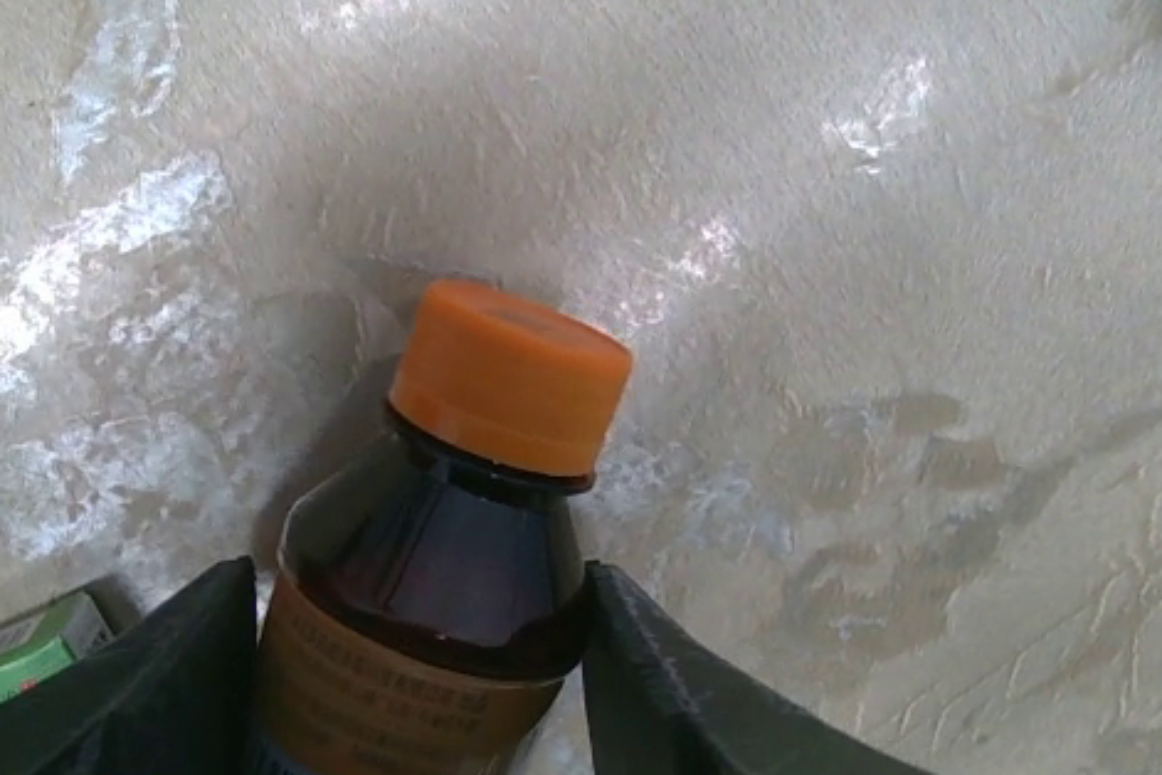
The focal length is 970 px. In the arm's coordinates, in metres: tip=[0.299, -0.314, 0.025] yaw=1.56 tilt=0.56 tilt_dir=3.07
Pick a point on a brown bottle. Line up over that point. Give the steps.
Brown bottle: pixel (430, 623)
Going straight down, the gripper lands at: (416, 578)
Error right in the picture ≈ 0.002 m
Error up in the picture ≈ 0.008 m, ignoring height (the point only appears below the landing spot because of the viewpoint)
Picture right, in the arm's axes = (cos(yaw), sin(yaw)) = (cos(1.56), sin(1.56)) = (0.011, 1.000)
Picture up, in the arm's axes = (-sin(yaw), cos(yaw)) = (-1.000, 0.011)
Move = error right × picture right + error up × picture up = 0.002 × (0.011, 1.000) + 0.008 × (-1.000, 0.011) = (-0.008, 0.002) m
Goal = tip + move = (0.299, -0.314) + (-0.008, 0.002) = (0.291, -0.312) m
Distance to move = √((-0.008)² + 0.002²) = 0.008 m
Lined up to begin with (within 0.02 m)? 0.008 < 0.02, so yes
